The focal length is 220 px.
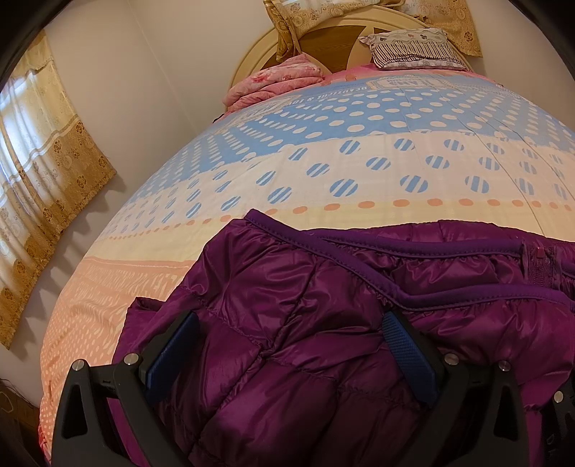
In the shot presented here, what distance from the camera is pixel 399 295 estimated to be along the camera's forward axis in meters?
0.100

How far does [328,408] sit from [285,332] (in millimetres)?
42

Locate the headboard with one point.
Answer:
(345, 54)

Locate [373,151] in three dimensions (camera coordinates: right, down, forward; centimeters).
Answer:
(10.6, -12.2, 24.8)

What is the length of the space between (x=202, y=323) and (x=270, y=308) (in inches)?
1.60

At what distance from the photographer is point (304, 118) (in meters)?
0.447

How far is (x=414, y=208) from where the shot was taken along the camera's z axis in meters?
0.164

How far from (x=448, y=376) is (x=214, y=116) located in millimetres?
2105

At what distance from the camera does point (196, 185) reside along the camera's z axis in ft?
1.255

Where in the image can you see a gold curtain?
(40, 172)

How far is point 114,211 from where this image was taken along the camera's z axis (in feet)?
3.971

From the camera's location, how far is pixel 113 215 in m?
1.204

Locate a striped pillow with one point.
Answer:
(410, 49)

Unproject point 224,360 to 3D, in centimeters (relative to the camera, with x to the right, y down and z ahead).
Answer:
(-3.1, 5.5, 9.4)

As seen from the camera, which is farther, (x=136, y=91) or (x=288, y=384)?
(x=136, y=91)

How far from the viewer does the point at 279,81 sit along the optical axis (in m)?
0.919

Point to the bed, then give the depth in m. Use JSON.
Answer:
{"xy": [359, 172], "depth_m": 0.223}

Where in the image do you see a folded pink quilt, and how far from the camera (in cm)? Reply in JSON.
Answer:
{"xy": [277, 81], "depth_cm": 92.1}

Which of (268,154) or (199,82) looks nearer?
(268,154)

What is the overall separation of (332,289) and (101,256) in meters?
0.548

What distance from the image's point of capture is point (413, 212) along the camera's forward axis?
16.1 cm

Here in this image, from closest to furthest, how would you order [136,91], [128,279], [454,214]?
[454,214], [128,279], [136,91]
